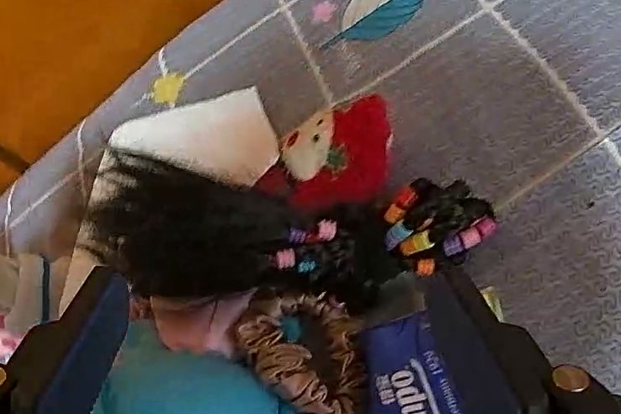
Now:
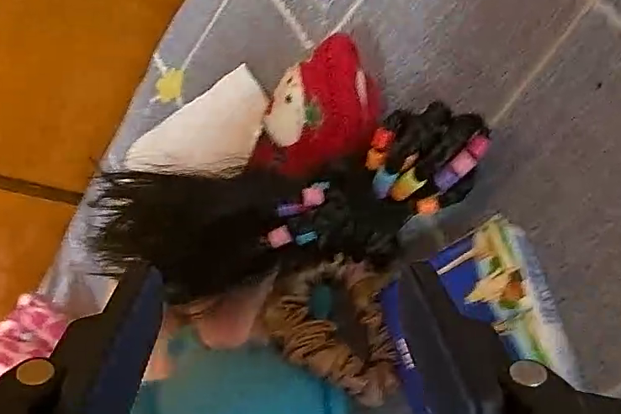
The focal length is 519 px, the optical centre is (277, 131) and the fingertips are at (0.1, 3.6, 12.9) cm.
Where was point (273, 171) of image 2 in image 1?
[283, 199]
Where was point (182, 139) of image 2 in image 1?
[179, 142]
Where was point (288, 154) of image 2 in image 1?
[300, 187]
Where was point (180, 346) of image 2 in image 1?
[136, 339]
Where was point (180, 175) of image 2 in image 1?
[194, 173]
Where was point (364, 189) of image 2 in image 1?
[376, 237]
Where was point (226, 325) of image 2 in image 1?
[192, 330]
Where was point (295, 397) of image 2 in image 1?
out of view
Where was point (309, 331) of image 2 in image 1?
[284, 354]
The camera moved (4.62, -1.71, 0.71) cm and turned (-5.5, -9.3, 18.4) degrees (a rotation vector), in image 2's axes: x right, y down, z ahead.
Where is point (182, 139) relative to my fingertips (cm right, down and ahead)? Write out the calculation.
Match in image 1: (179, 142)
Lens distortion: small
With the camera's turn undone = (179, 142) rotated by (5.5, 9.3, -18.4) degrees = (263, 110)
Disparity in x = 263 − 182 = 81 px
Pixels from centre = 263 − 277 = -14 px
Depth = (focal length × move right − pixels from centre × move ahead) / disparity = (519 × 4.62 − (-14) × 0.71) / 81 = (2397.78 − (-9.94)) / 81 = 2407.72 / 81 = 29.7 cm
Right of the camera = (x − centre x) × depth / focal length = (182 − 277) × 29.7 / 519 = -5.4 cm
Down from the camera = (y − centre y) × depth / focal length = (139 − 131) × 29.7 / 519 = 0.5 cm
Offset = (right, down, depth) − fingertips = (-5.4, 0.5, 29.7) − (0.1, 3.6, 12.9) = (-5.5, -3.1, 16.8) cm
Would the fingertips close on that exact spot? no
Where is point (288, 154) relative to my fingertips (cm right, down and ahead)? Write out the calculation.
Match in image 1: (300, 187)
Lens distortion: small
With the camera's turn undone = (300, 187) rotated by (5.5, 9.3, -18.4) degrees = (393, 115)
Disparity in x = 393 − 288 = 105 px
Pixels from centre = 393 − 277 = 116 px
Depth = (focal length × move right − pixels from centre × move ahead) / disparity = (519 × 4.62 − 116 × 0.71) / 105 = (2397.78 − 82.36) / 105 = 2315.42 / 105 = 22.1 cm
Right of the camera = (x − centre x) × depth / focal length = (288 − 277) × 22.1 / 519 = 0.5 cm
Down from the camera = (y − centre y) × depth / focal length = (154 − 131) × 22.1 / 519 = 1.0 cm
Offset = (right, down, depth) − fingertips = (0.5, 1.0, 22.1) − (0.1, 3.6, 12.9) = (0.4, -2.6, 9.2) cm
Would the fingertips close on that exact spot? no
